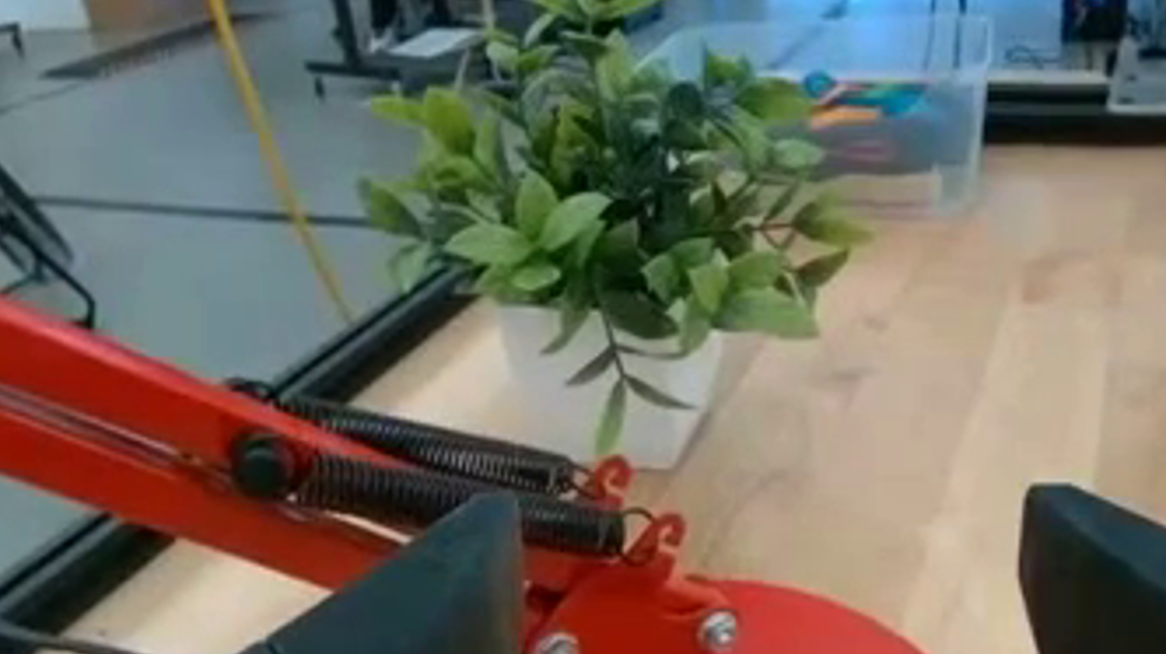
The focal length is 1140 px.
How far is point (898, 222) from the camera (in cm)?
60.3
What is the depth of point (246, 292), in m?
2.807
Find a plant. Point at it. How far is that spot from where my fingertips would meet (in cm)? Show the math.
Where the fingertips would meet: at (765, 525), depth ≈ 11.0 cm
Plant: at (625, 204), depth ≈ 36.7 cm
Ahead = object depth - fingertip depth = 36.7 - 11.0 = 25.7 cm
Right of the fingertips ≈ -2.2 cm
Down from the fingertips ≈ -5.9 cm
Total distance = sqrt(ahead^2 + right^2 + down^2) = sqrt(25.7^2 + (-2.2)^2 + (-5.9)^2) = 26.5 cm
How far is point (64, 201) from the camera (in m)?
3.670
